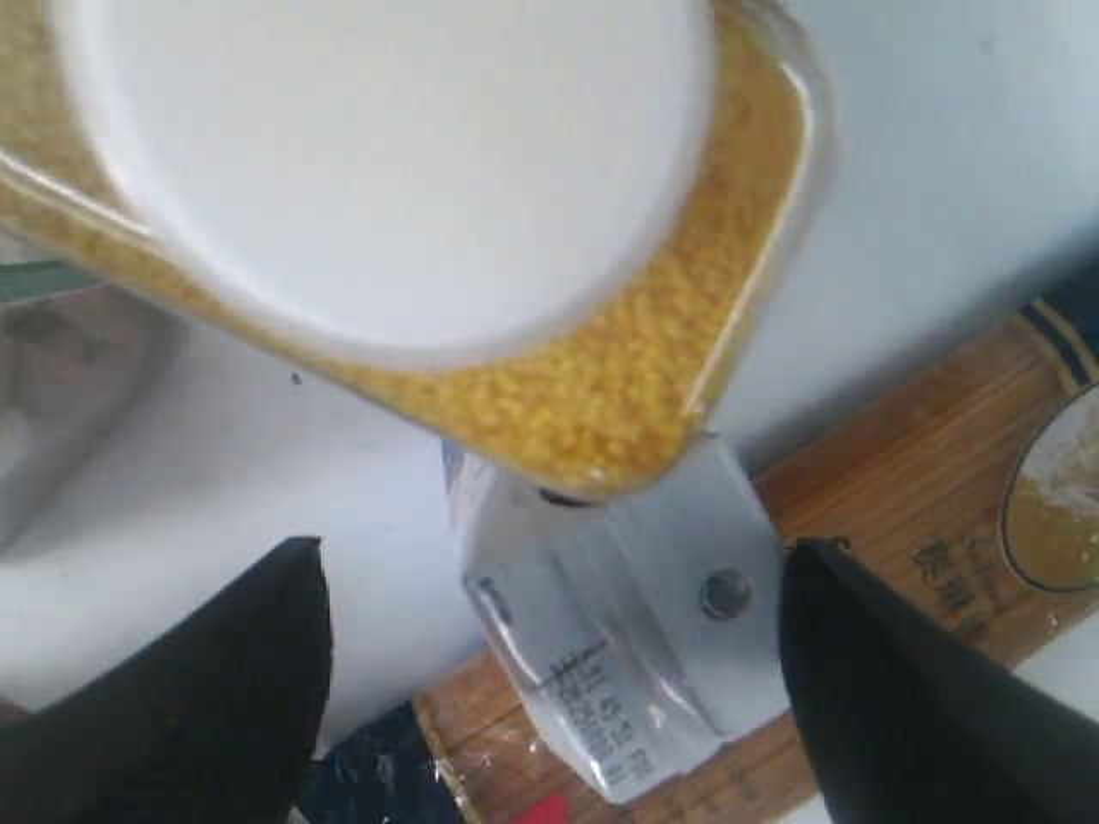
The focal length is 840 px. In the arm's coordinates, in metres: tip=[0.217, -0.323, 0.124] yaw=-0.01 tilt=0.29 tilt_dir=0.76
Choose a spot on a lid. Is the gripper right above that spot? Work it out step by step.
Lid: at (414, 181)
Going straight down, the gripper lands at: (558, 599)
Error right in the image ≈ -0.023 m
Error up in the image ≈ 0.054 m
Image right, in the arm's axes = (cos(yaw), sin(yaw)) = (cos(-0.01), sin(-0.01)) = (1.000, -0.010)
Image up, in the arm's axes = (-sin(yaw), cos(yaw)) = (0.010, 1.000)
Move = error right × image right + error up × image up = -0.023 × (1.000, -0.010) + 0.054 × (0.010, 1.000) = (-0.022, 0.054) m
New position = tip + move = (0.217, -0.323) + (-0.022, 0.054) = (0.195, -0.269) m
Length of the move = √((-0.022)² + 0.054²) = 0.058 m
Lined up (within 0.02 m)? 0.058 ≥ 0.02, so no
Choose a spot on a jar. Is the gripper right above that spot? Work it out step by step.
Jar: at (593, 411)
Going straight down, the gripper lands at: (558, 599)
Error right in the image ≈ -0.004 m
Error up in the image ≈ 0.034 m
Image right, in the arm's axes = (cos(yaw), sin(yaw)) = (cos(-0.01), sin(-0.01)) = (1.000, -0.010)
Image up, in the arm's axes = (-sin(yaw), cos(yaw)) = (0.010, 1.000)
Move = error right × image right + error up × image up = -0.004 × (1.000, -0.010) + 0.034 × (0.010, 1.000) = (-0.004, 0.034) m
New position = tip + move = (0.217, -0.323) + (-0.004, 0.034) = (0.213, -0.289) m
Length of the move = √((-0.004)² + 0.034²) = 0.034 m
Lined up (within 0.02 m)? 0.034 ≥ 0.02, so no
